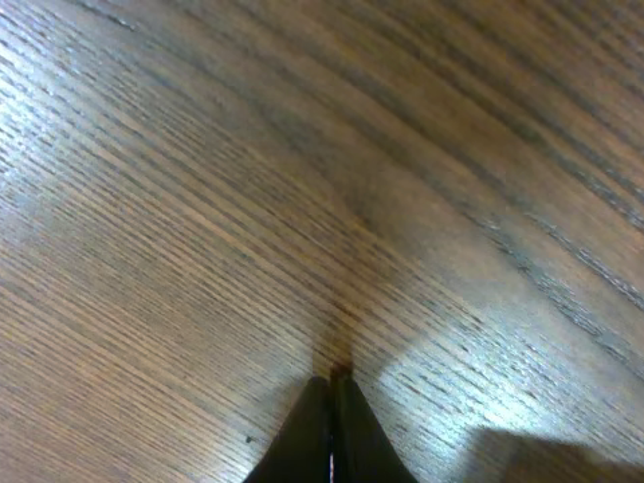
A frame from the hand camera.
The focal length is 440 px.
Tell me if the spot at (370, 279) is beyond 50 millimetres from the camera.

Yes.

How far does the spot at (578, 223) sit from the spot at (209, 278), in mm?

70 millimetres.

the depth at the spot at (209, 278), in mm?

90 millimetres.

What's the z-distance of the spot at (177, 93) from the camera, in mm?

75 millimetres.

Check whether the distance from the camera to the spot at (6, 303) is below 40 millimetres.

No.

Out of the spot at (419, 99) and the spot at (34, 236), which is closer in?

The spot at (419, 99).

